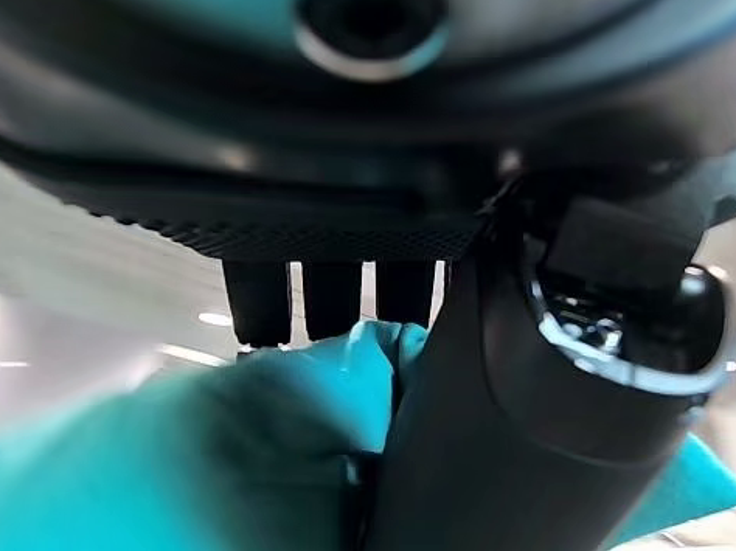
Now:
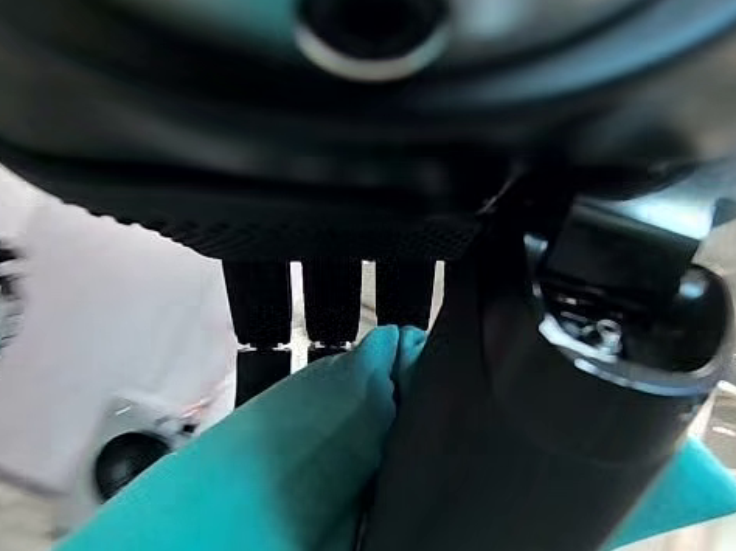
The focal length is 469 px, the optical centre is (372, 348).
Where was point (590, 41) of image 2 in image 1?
on the gripper
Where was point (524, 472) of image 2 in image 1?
on the gripper
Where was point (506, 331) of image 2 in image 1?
on the gripper
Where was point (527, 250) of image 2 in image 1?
on the gripper
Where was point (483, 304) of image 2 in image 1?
on the gripper
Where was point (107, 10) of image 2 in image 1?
on the gripper
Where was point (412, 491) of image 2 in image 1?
on the gripper
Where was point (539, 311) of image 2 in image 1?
on the gripper
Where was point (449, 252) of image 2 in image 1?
on the gripper
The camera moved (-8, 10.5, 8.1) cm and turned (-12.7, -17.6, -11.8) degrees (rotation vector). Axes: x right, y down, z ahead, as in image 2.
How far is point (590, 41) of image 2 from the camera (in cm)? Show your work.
Same point in image 1: it moves with the camera, so can't triangulate
Estimated depth: about 5.0 cm
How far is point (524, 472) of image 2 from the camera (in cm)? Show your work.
Same point in image 1: it moves with the camera, so can't triangulate
Estimated depth: about 7.0 cm
